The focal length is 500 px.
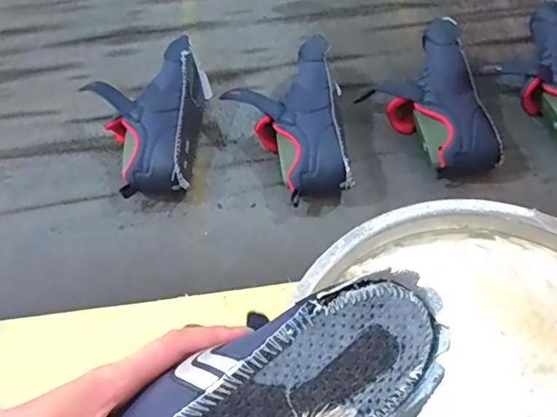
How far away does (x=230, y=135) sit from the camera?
2.276ft

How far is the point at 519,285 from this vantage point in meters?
0.446

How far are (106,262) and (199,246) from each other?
0.112 metres

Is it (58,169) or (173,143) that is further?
(58,169)

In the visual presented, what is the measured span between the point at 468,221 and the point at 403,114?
26.3cm

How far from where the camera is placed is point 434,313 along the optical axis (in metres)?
0.306

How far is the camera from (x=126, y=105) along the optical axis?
0.636 m

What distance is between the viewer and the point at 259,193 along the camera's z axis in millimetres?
638

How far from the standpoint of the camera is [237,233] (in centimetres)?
60.3

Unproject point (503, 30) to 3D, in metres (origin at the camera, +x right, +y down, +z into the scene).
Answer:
(0.355, -0.280, 0.787)

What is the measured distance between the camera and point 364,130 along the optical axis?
2.244 ft

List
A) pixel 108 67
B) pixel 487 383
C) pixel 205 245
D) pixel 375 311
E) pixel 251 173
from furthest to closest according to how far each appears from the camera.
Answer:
pixel 108 67 → pixel 251 173 → pixel 205 245 → pixel 487 383 → pixel 375 311

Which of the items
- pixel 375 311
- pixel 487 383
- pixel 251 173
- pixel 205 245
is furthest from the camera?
pixel 251 173

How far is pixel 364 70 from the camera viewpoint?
742 millimetres

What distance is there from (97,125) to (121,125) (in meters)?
0.085

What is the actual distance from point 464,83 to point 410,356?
45.9cm

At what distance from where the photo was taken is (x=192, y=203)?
2.084 feet

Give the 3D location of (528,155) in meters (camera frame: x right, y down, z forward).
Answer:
(0.334, -0.070, 0.664)

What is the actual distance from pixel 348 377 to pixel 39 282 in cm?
44.5

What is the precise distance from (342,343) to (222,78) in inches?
22.16

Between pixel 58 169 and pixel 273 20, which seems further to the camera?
pixel 273 20

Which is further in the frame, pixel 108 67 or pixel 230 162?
pixel 108 67

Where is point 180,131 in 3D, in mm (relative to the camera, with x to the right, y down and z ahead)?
(-123, -96, 623)
